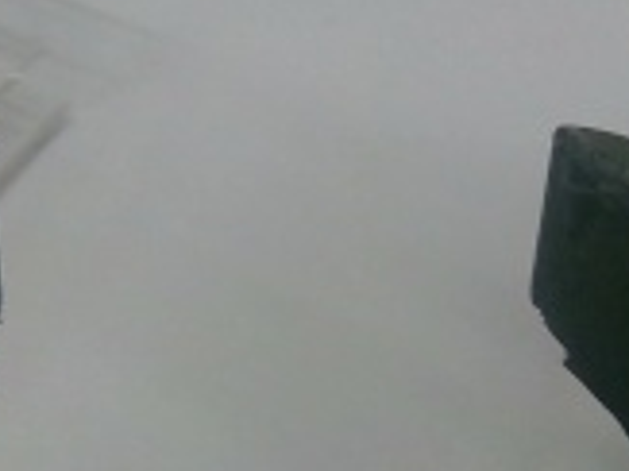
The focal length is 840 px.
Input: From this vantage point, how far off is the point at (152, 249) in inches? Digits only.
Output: 10
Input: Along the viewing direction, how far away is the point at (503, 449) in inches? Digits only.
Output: 8
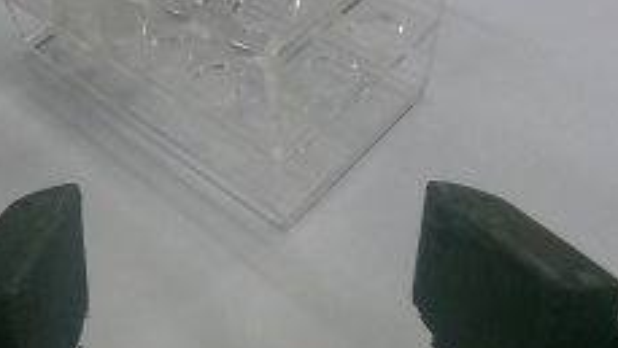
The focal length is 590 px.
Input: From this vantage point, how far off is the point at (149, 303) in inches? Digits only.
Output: 7
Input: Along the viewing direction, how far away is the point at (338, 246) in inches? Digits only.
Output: 8
